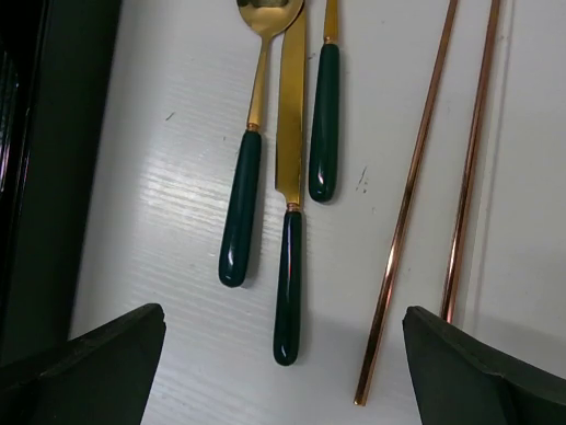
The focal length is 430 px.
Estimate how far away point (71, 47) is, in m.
0.22
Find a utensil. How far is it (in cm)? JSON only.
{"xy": [265, 21], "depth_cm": 23.3}
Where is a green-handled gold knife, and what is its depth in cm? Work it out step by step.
Pixel: (290, 125)
Edges: (286, 365), (292, 24)
Apparent size = √((292 − 286)² + (365 − 24)²) = 341 px
Real size ≈ 18.2 cm
Depth = focal length × real size / apparent size = 430 × 18.2 / 341 = 23.0 cm
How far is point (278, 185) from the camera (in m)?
0.23
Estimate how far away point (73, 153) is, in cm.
23.4
